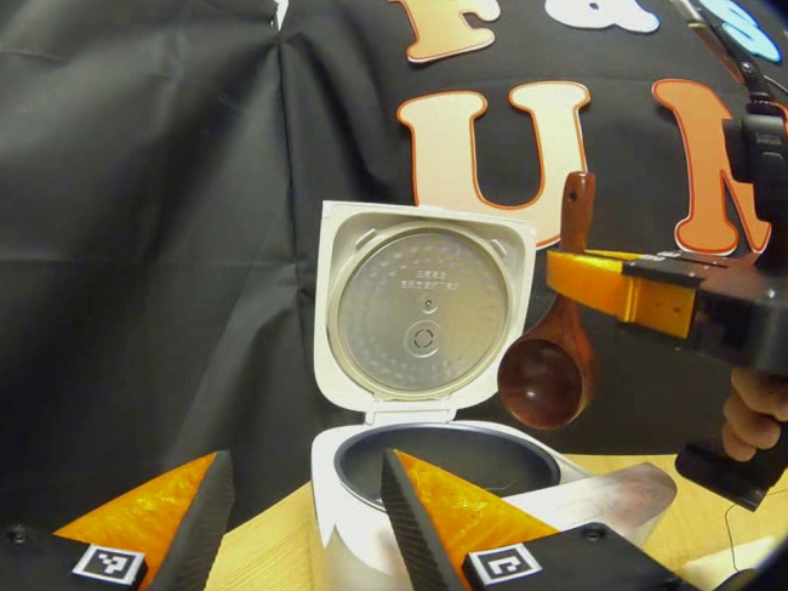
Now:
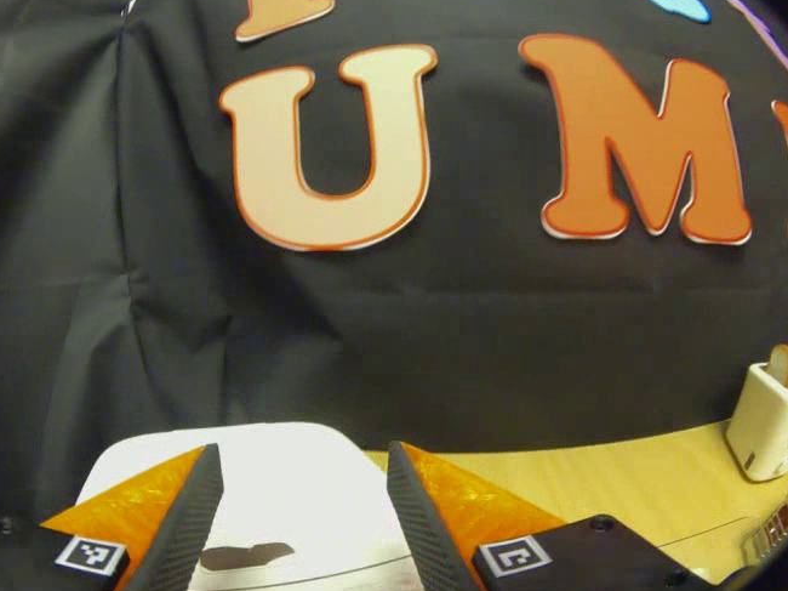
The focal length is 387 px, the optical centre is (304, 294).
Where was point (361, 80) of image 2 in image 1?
[529, 109]
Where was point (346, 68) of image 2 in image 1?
[515, 97]
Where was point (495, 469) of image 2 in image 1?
[611, 466]
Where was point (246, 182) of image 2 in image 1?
[425, 189]
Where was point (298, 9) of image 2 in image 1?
[462, 37]
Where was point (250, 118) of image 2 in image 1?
[428, 132]
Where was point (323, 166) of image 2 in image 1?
[496, 181]
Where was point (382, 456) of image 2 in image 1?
hidden
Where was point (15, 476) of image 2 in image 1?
[147, 447]
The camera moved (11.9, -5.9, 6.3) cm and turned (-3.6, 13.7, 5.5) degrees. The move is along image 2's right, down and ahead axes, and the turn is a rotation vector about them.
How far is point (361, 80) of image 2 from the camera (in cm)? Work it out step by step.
Match in image 1: (529, 109)
Lens distortion: too large to triangulate
Depth by eye ~ 42.3 cm
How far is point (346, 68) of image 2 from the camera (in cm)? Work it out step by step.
Match in image 1: (515, 97)
Lens distortion: too large to triangulate
Depth by eye ~ 43.1 cm
